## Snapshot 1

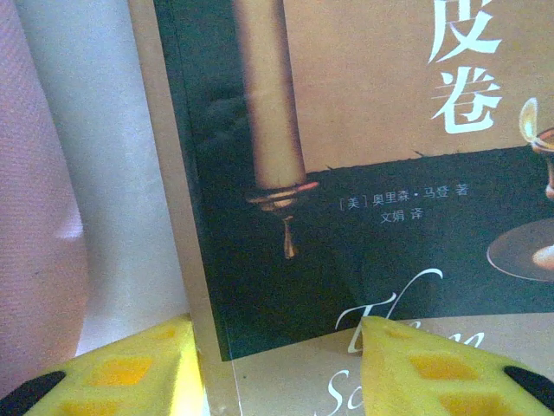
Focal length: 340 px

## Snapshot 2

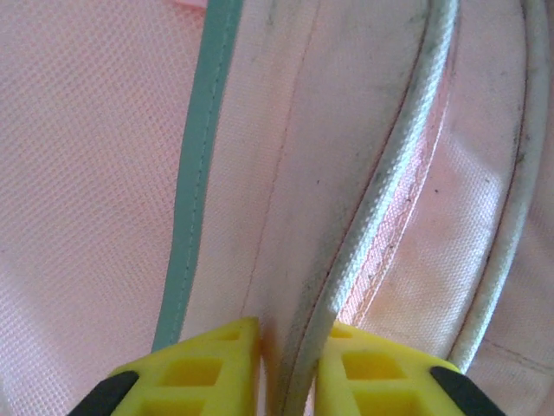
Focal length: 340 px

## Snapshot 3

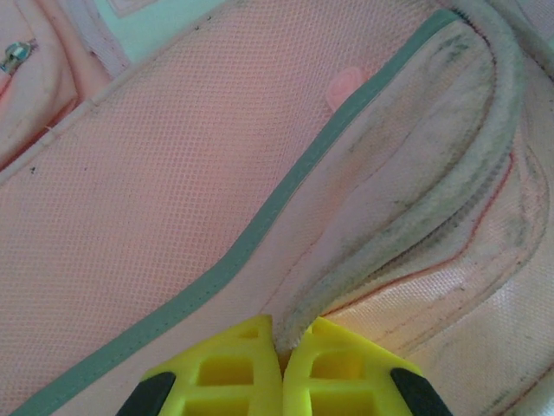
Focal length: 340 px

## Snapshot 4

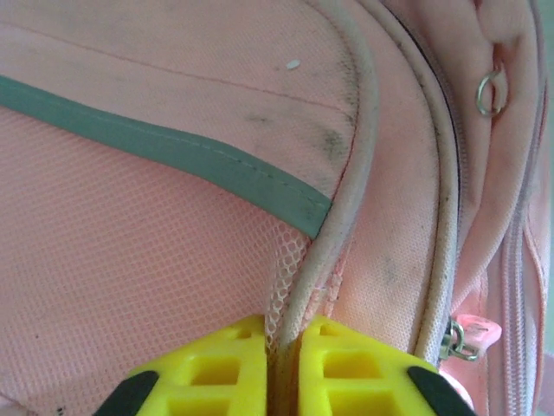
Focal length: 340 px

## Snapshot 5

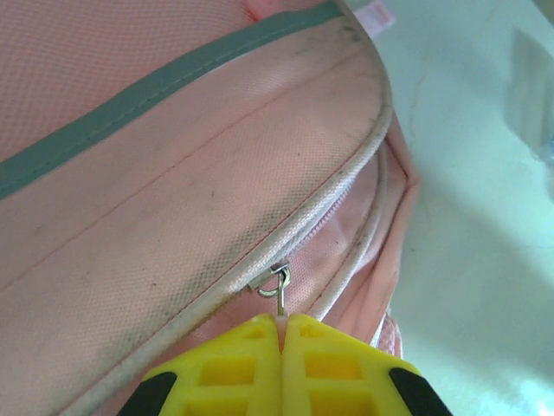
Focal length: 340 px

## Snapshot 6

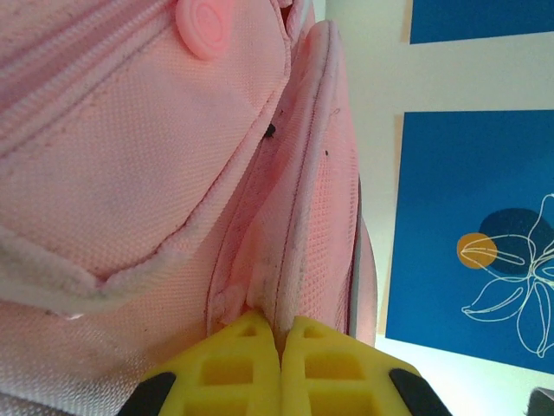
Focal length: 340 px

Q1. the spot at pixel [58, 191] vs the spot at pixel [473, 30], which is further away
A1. The spot at pixel [473, 30].

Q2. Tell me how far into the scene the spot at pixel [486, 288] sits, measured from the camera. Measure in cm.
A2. Approximately 56.9 centimeters.

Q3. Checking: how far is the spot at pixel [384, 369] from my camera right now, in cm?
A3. Approximately 6.3 centimeters.

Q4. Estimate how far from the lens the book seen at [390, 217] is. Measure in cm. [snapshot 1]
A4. Approximately 8.3 centimeters.

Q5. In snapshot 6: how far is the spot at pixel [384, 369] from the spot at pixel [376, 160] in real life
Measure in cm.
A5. Approximately 57.7 centimeters.

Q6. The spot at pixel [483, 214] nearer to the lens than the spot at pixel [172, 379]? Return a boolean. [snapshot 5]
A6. False

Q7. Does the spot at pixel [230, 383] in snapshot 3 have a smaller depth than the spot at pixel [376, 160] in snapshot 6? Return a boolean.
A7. True

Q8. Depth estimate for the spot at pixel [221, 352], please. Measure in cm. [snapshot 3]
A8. Approximately 7.2 centimeters.

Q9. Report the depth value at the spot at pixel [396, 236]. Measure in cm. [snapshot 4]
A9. Approximately 9.5 centimeters.

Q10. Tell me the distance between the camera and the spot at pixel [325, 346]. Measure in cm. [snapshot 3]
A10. Approximately 7.2 centimeters.

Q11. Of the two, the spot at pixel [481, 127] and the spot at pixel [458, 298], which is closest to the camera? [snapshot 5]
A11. The spot at pixel [458, 298].

